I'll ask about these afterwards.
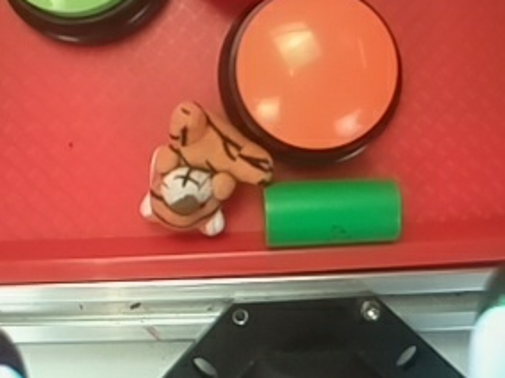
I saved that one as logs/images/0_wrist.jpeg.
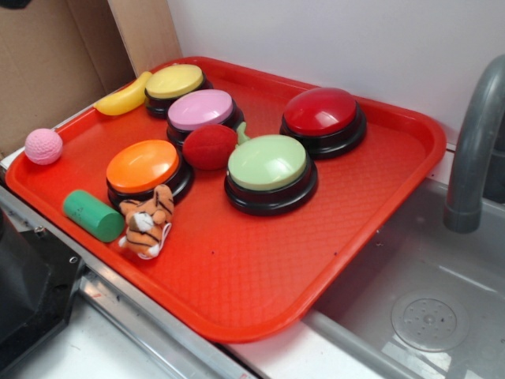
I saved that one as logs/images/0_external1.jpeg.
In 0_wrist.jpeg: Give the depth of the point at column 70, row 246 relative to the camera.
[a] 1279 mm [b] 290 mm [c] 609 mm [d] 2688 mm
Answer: b
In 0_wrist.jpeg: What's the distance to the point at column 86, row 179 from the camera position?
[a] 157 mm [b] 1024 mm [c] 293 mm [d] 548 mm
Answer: c
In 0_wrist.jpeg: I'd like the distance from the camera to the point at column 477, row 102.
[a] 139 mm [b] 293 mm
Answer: b
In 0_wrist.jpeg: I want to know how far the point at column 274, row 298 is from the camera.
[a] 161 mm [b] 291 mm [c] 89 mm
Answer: b
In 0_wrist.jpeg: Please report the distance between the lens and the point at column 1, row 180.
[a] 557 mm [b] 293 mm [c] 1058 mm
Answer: b
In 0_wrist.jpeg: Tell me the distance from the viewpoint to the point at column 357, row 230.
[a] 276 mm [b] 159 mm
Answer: a
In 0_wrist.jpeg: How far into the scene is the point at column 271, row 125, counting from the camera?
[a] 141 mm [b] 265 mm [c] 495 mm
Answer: b
